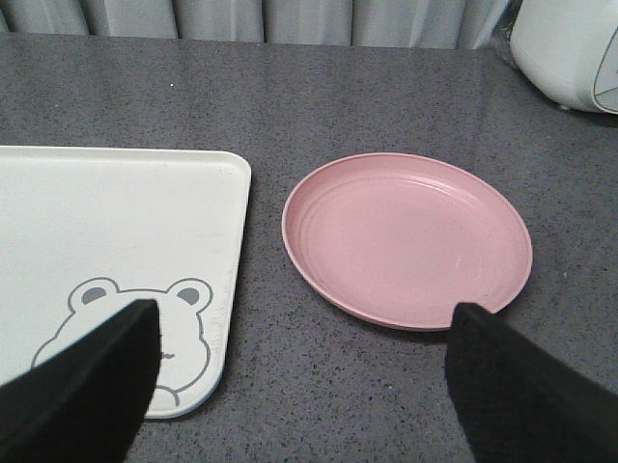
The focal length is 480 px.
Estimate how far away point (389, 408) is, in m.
0.310
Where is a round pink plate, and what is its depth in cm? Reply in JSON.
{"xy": [400, 236], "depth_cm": 41.3}
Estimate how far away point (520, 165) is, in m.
0.506
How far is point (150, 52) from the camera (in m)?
0.681
